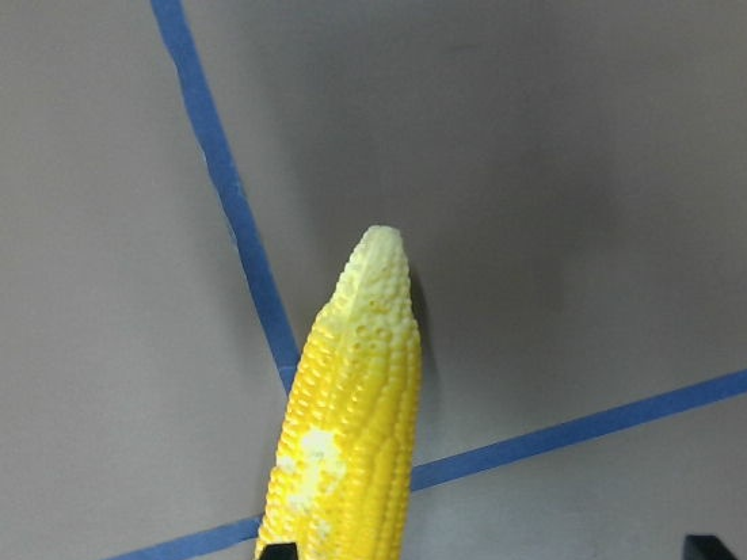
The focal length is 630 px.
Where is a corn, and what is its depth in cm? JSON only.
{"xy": [339, 487], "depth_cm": 21.1}
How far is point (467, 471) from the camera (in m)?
0.26
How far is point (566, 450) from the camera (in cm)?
25.9
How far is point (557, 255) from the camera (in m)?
0.24
